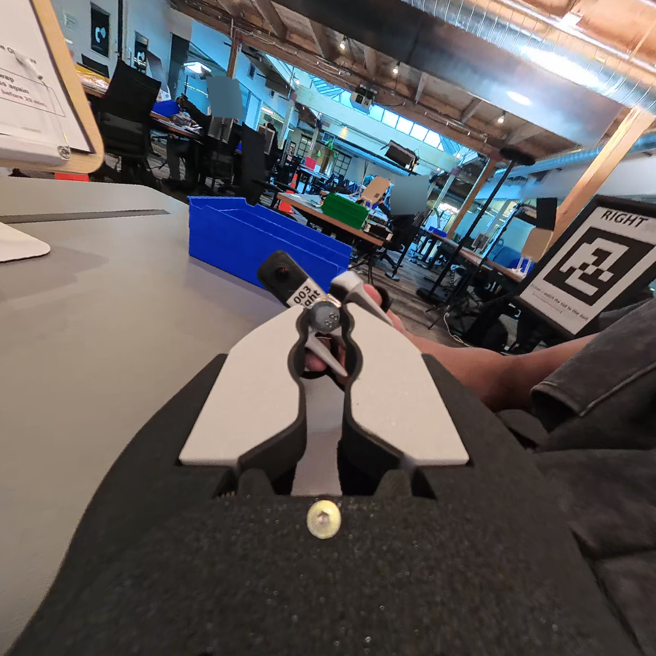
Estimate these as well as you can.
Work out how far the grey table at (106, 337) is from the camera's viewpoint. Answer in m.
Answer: 0.282 metres
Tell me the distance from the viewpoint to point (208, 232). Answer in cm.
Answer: 48.0 centimetres
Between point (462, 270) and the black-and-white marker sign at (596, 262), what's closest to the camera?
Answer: The black-and-white marker sign at (596, 262)
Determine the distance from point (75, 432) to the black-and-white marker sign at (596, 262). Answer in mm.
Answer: 939 millimetres
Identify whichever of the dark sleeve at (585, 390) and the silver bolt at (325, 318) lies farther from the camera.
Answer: The dark sleeve
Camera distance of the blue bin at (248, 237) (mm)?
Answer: 467 millimetres
